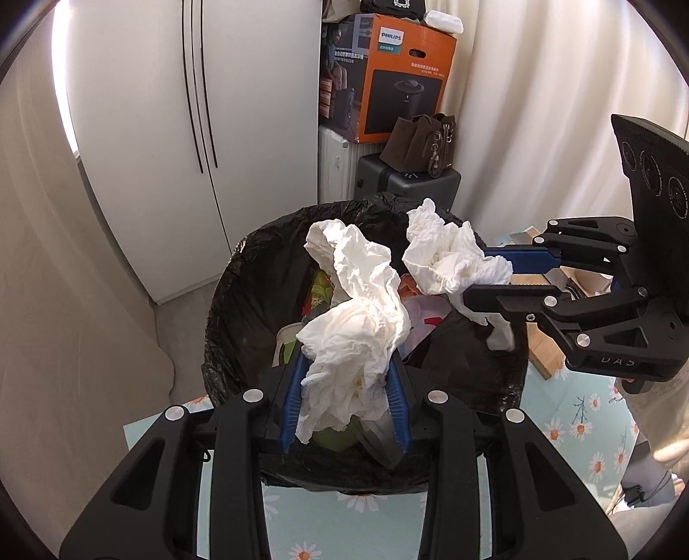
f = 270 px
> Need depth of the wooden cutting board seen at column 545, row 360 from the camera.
32.4 centimeters.
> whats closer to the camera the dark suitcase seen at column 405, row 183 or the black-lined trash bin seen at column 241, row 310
The black-lined trash bin.
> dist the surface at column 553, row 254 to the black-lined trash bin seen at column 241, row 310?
23.1 centimeters.
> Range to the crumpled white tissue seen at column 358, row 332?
10.2 centimeters.
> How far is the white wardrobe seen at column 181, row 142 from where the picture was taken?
75.2 centimeters.
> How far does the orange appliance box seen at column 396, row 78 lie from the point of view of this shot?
74.0 centimeters.
